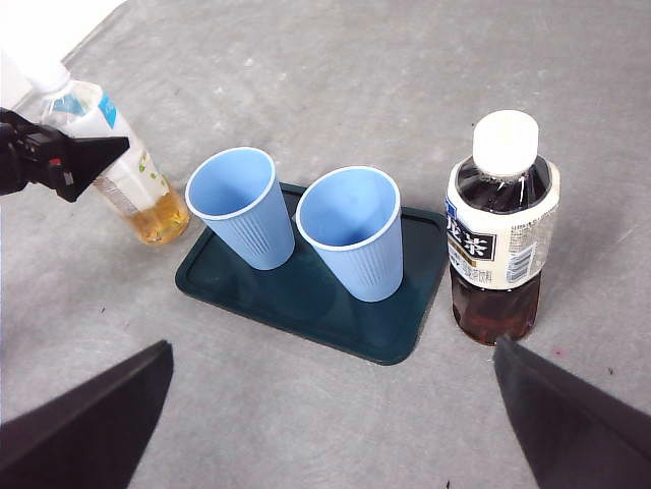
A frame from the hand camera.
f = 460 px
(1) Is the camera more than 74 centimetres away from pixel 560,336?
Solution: No
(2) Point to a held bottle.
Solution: 136,183
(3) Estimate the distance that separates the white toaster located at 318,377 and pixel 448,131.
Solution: Not in view
